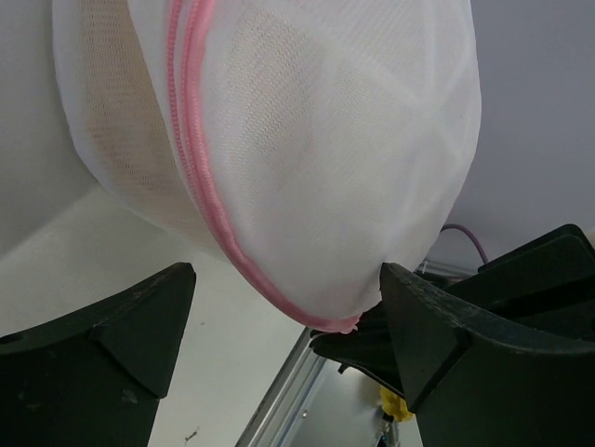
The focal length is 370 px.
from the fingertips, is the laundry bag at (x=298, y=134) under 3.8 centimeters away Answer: no
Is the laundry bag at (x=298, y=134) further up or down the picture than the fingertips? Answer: up
